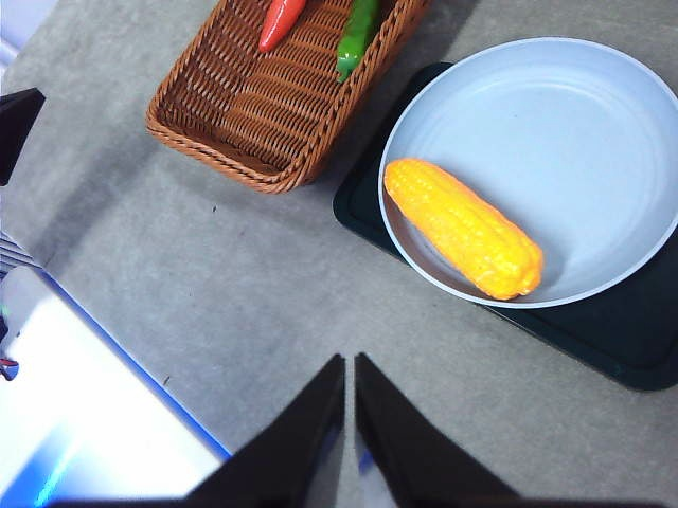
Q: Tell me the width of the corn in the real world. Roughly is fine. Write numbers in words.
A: Five centimetres.
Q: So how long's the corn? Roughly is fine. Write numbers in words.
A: Thirteen centimetres.
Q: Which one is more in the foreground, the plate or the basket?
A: The plate.
